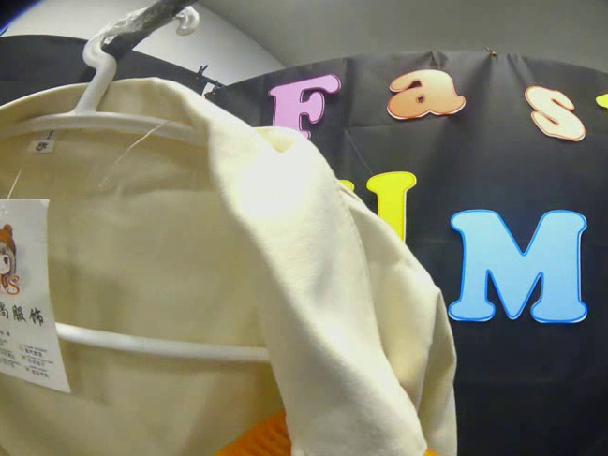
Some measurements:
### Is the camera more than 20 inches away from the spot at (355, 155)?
yes

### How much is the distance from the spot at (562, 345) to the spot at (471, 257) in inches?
approx. 12.5 inches

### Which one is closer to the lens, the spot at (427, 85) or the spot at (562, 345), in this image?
the spot at (562, 345)

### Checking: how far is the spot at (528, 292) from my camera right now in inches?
approx. 18.9 inches

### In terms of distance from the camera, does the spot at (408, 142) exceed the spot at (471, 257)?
yes

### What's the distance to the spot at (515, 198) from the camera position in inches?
approx. 21.2 inches

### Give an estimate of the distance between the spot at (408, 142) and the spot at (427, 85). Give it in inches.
approx. 9.3 inches

